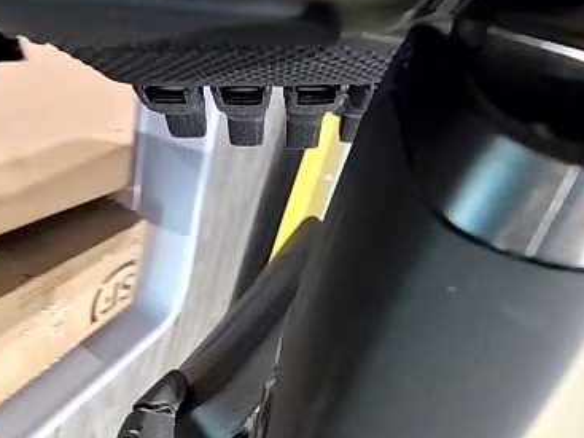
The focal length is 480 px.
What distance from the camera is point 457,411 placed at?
2.88 inches

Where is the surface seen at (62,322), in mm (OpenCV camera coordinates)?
(-225, 100, 480)

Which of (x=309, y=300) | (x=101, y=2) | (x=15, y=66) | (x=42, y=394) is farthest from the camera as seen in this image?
(x=42, y=394)

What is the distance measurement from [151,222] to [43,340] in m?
0.176

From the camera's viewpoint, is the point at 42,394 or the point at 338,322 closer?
the point at 338,322

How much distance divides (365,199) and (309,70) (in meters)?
0.038

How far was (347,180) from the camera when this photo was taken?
66 mm

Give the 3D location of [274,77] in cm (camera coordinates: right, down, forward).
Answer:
(-0.4, -2.9, 9.5)

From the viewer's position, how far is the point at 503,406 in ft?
0.234

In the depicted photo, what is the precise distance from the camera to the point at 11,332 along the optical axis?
0.418 metres

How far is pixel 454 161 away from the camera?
53mm

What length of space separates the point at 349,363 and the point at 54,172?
41.2cm

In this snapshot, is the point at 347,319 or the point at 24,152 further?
the point at 24,152

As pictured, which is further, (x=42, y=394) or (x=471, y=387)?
(x=42, y=394)

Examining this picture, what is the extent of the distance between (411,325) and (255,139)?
10.7cm

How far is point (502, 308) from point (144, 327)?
577 mm

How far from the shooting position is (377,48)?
0.272 ft

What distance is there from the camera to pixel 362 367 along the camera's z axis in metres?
0.072

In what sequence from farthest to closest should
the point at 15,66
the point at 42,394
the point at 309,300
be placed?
the point at 42,394 > the point at 15,66 > the point at 309,300

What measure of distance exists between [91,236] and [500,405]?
1.510ft

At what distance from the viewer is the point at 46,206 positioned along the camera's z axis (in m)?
0.428

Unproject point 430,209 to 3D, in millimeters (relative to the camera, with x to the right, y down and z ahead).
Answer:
(16, -1, 56)

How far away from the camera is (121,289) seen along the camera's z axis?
0.551m
